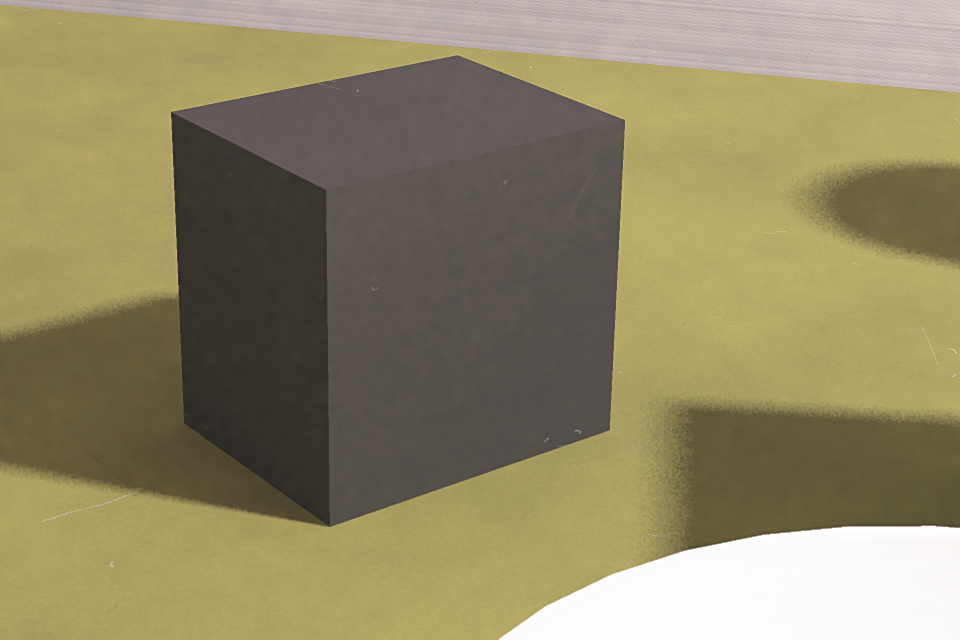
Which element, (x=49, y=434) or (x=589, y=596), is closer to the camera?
(x=589, y=596)

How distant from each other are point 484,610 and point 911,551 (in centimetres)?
8.0

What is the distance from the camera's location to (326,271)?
35.3cm

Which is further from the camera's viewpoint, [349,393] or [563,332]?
[563,332]

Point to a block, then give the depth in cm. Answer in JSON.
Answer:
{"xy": [396, 279], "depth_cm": 36.3}

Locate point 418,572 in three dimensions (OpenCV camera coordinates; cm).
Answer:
(-1.1, 4.4, 35.8)

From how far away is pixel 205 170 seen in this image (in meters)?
0.378

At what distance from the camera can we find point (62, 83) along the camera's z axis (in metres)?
0.615

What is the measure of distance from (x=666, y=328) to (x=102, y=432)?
0.420 feet

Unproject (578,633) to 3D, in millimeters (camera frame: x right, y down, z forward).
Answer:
(13, 42, 279)

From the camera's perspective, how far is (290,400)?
1.224 ft

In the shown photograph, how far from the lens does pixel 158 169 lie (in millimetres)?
547

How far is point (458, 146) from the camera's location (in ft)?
1.209

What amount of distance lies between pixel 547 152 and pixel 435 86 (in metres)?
0.037

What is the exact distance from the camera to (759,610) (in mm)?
295

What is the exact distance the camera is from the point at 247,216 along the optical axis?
0.370m

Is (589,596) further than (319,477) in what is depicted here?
No

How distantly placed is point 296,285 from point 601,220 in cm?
6.3
